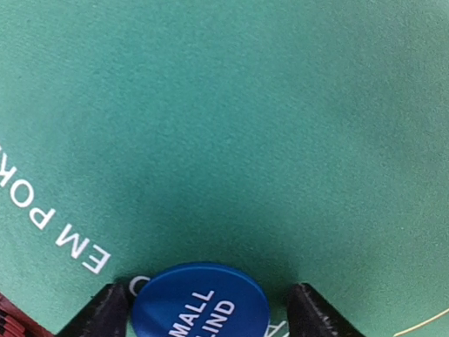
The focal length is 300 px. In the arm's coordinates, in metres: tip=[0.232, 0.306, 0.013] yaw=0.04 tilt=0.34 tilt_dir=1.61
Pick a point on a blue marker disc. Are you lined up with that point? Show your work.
Blue marker disc: at (200, 307)
Where the gripper would land: (208, 302)
Gap right in the image ≈ -0.003 m
Gap up in the image ≈ 0.000 m
Image right, in the arm's axes = (cos(yaw), sin(yaw)) = (cos(0.04), sin(0.04)) = (0.999, 0.040)
Image up, in the arm's axes = (-sin(yaw), cos(yaw)) = (-0.040, 0.999)
Move = gap right * image right + gap up * image up = -0.003 * (0.999, 0.040) + 0.000 * (-0.040, 0.999) = (-0.003, 0.000) m
Goal = tip + move = (0.232, 0.306) + (-0.003, 0.000) = (0.229, 0.306) m
Length of the move = sqrt((-0.003)^2 + 0.000^2) = 0.003 m
Lined up (within 0.02 m)? 0.003 < 0.02, so yes
